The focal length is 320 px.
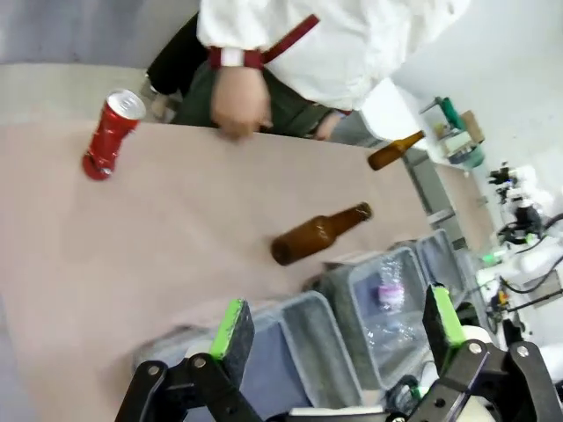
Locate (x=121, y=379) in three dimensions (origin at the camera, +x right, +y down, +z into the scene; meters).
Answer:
(-0.192, 0.197, 0.314)

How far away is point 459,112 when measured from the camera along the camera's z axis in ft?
9.38

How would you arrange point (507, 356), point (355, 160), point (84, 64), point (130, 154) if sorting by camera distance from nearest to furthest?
point (507, 356) < point (130, 154) < point (355, 160) < point (84, 64)

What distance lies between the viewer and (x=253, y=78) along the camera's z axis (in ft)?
1.69

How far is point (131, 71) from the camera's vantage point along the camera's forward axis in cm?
152.0

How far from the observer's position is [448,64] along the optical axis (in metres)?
2.34

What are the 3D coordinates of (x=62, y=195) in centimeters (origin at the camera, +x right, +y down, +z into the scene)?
(-28.7, -2.7, 35.0)

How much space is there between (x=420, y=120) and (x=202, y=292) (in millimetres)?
1978

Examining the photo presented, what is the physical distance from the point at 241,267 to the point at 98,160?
0.27 m

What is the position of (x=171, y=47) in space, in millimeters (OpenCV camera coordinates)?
(-508, -779, 1278)

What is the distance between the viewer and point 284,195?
2.059 feet

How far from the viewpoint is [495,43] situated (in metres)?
2.03

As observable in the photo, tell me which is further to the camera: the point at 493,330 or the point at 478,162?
the point at 478,162

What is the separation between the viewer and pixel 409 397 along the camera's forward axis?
82.7 centimetres

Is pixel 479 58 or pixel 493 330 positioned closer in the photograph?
pixel 493 330

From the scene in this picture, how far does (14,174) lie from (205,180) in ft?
1.00

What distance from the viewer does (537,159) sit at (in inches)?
92.15

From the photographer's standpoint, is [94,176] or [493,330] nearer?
[94,176]

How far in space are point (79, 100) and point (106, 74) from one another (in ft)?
0.81

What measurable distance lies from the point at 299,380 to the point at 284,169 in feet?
1.35

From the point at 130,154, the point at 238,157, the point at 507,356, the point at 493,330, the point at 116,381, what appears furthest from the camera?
the point at 493,330

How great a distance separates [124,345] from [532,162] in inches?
133.57

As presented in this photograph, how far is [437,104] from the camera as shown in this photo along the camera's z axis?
1.83 m
